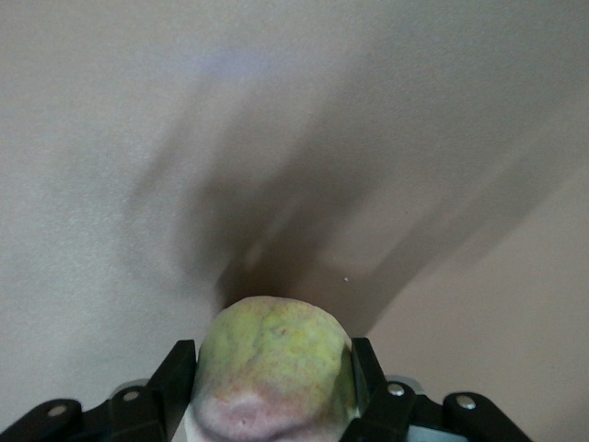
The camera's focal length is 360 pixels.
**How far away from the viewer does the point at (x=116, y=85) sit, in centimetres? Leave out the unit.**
13.3

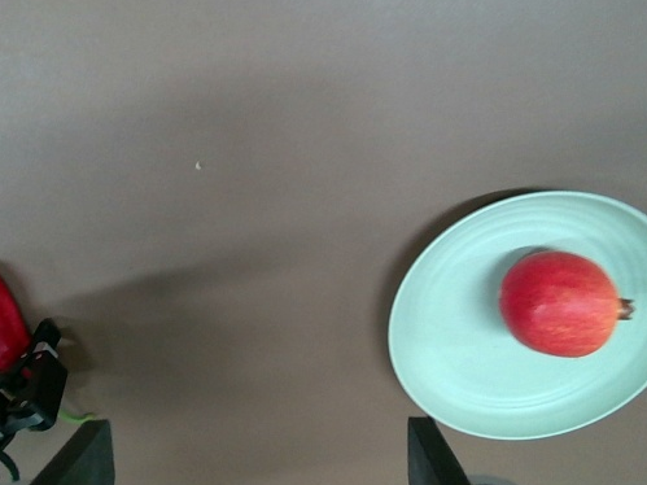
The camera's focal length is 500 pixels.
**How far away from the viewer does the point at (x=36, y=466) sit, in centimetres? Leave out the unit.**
49.5

